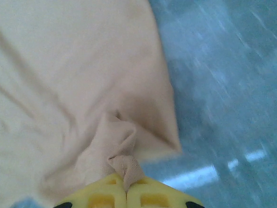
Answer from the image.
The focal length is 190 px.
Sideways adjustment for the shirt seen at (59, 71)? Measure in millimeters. Should be 63 mm to the left.
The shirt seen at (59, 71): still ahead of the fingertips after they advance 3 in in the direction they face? yes
